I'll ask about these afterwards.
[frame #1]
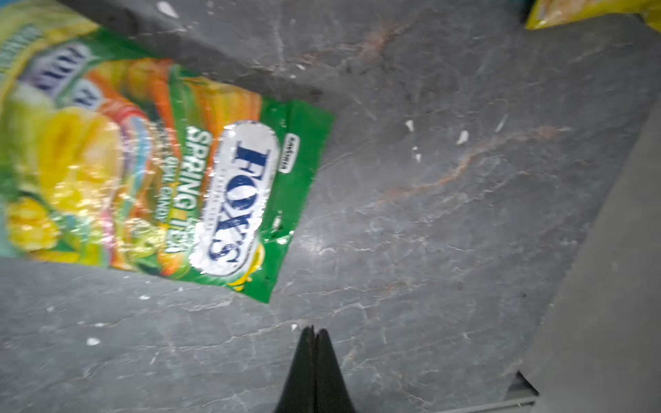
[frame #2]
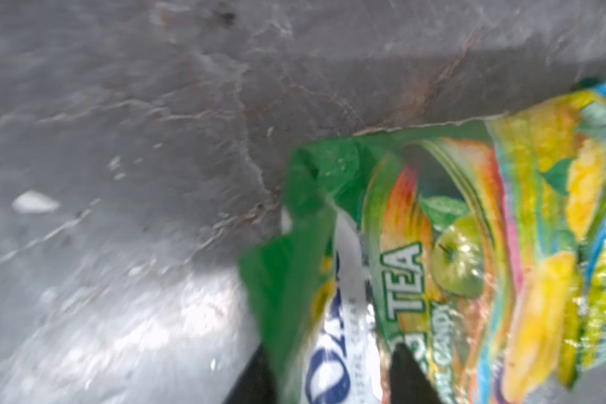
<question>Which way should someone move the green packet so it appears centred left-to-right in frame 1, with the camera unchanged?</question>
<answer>right</answer>
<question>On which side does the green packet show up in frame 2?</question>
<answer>right</answer>
